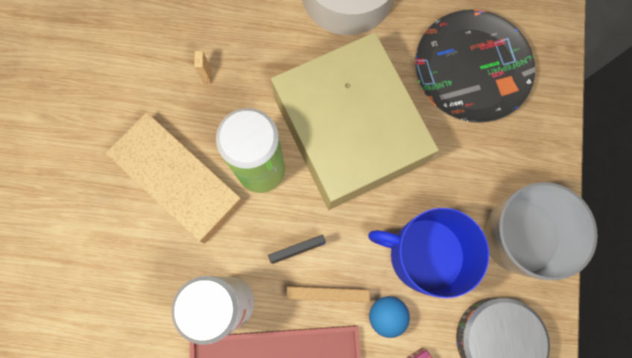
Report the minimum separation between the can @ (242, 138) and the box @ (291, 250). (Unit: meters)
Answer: 0.066 m
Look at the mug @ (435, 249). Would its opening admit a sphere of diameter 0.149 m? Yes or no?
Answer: no
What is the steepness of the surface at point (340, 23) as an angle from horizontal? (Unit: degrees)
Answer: 90 degrees
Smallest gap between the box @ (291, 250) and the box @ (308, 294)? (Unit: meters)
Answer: 0.027 m
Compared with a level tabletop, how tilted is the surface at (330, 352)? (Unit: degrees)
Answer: 0 degrees
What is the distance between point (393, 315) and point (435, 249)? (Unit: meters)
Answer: 0.090 m
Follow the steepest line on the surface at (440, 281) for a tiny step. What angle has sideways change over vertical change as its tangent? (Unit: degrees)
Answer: 90 degrees
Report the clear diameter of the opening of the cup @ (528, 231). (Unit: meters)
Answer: 0.088 m
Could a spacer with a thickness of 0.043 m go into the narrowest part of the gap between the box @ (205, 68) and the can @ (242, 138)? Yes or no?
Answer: yes
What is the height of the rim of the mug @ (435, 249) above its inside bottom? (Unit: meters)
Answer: 0.069 m
